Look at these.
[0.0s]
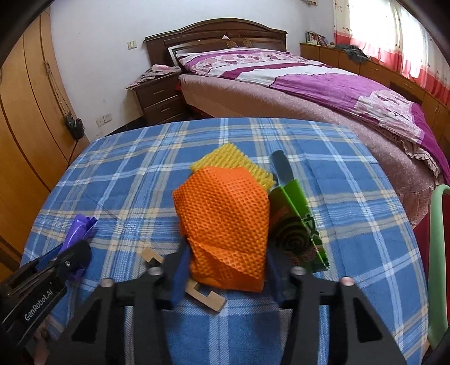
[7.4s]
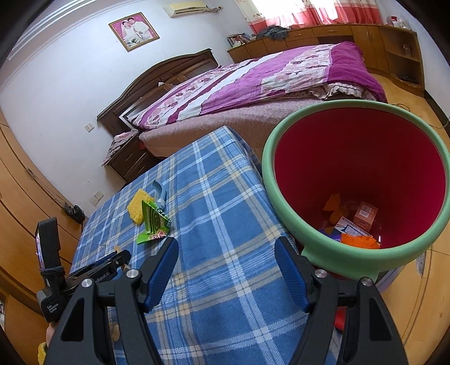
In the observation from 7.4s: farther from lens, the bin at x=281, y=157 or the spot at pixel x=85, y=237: the spot at pixel x=85, y=237
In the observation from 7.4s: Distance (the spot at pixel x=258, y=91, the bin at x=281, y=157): 0.576 m
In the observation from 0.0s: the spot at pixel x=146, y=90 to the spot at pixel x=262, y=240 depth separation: 1.086 m
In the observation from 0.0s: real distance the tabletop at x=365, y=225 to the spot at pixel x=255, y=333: 0.137 m
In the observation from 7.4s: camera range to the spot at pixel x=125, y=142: 1.504 m
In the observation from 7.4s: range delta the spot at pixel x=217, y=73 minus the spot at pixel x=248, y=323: 1.721 m
